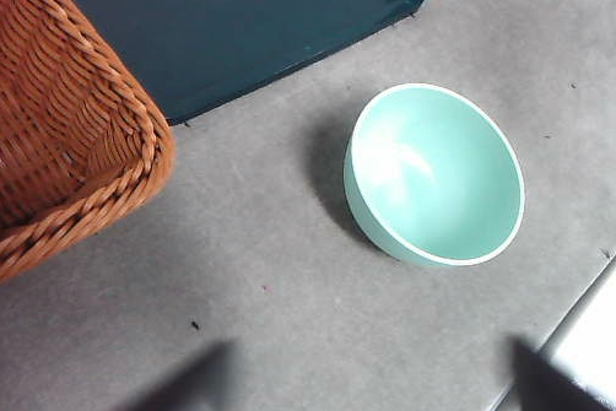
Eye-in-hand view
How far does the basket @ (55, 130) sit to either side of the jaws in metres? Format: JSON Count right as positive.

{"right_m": -0.165}

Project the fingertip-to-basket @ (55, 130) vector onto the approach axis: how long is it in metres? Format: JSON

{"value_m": 0.183}

